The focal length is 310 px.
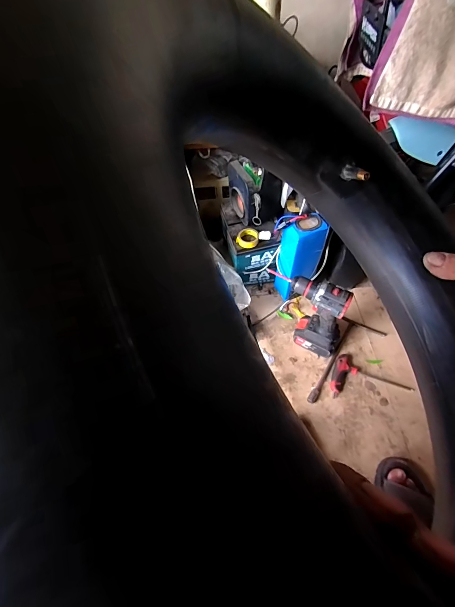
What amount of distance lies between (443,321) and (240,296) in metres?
0.642

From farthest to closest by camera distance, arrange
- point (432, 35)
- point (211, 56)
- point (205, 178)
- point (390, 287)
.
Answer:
point (205, 178), point (432, 35), point (390, 287), point (211, 56)

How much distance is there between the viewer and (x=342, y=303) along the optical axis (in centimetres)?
68.5

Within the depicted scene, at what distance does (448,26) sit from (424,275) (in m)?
0.543

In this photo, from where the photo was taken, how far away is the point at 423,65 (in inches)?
23.79

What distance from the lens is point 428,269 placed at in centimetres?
32.4

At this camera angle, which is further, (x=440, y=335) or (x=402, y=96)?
(x=402, y=96)

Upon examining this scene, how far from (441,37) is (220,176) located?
544 millimetres

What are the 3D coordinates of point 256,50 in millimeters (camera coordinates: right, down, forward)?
(22, -191, 237)

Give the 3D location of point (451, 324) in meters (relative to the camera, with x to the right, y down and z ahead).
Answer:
(0.220, 0.020, 0.307)

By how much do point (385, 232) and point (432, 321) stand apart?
0.104 m

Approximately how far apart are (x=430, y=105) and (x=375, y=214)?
530 mm

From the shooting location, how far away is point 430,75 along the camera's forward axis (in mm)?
617

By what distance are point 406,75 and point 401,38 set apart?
0.066 meters

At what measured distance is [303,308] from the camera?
3.187 feet

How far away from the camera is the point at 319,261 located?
2.780 ft

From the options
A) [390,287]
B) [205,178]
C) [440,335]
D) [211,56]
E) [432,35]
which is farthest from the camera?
[205,178]

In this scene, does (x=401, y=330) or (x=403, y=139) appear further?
(x=403, y=139)

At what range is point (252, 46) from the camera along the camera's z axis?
0.767ft

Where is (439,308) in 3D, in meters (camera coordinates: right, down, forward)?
(0.215, 0.006, 0.318)

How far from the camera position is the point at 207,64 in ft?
0.725

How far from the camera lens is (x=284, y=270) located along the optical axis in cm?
88.6

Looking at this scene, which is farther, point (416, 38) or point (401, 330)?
point (416, 38)
